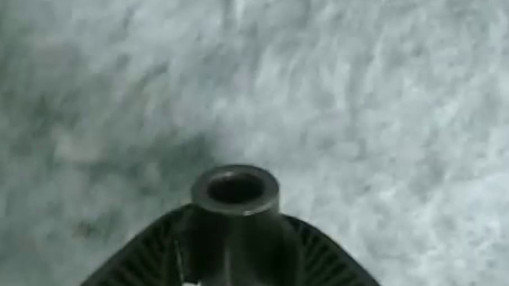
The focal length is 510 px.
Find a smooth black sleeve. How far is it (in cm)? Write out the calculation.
Location: (237, 267)
Edge pixels: (184, 253), (286, 249)
Apparent size = sqrt((286 - 184)**2 + (253 - 249)**2) = 102 px
Actual size ~ 2.3 cm
Depth = focal length * actual size / apparent size = 510 * 2.3 / 102 = 11.5 cm
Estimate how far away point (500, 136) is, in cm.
12.8
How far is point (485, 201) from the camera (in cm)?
13.1
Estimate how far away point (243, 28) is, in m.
0.131
